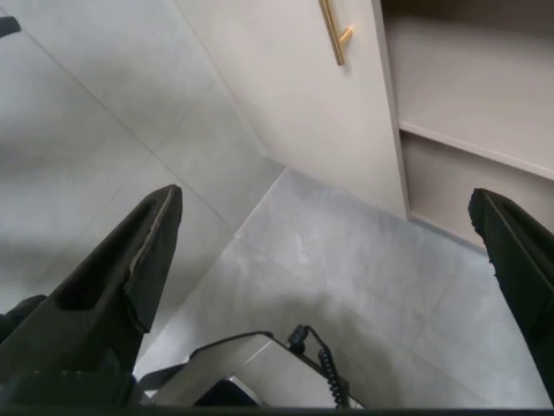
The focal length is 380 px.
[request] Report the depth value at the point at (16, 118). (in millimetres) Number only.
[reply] 634
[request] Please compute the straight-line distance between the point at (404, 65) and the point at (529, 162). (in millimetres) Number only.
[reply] 257
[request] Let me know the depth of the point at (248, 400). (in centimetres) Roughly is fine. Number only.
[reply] 65
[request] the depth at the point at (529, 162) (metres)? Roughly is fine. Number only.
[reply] 0.48
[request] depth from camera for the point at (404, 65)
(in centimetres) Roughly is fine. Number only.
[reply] 62
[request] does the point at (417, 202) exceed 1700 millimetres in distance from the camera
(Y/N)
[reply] N
